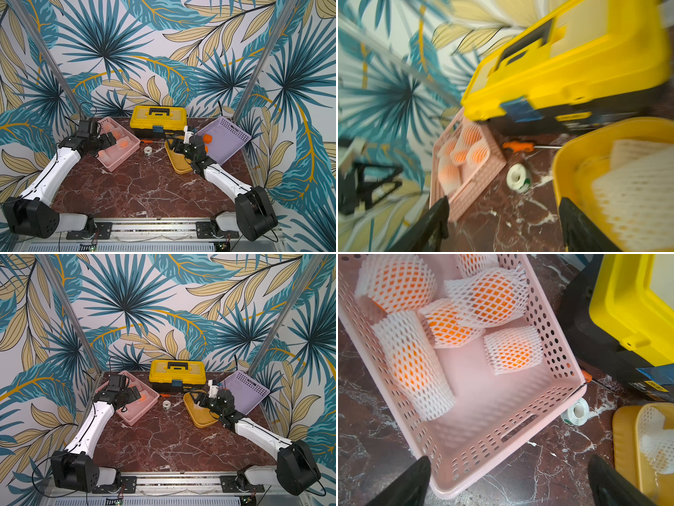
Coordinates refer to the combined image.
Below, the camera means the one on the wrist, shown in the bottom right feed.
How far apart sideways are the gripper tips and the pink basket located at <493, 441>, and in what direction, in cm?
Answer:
2 centimetres left
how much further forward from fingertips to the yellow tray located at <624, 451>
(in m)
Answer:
approximately 0.17 metres
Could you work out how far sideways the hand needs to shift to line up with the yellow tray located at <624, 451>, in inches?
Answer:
10 inches right
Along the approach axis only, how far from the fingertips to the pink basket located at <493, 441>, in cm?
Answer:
approximately 11 centimetres
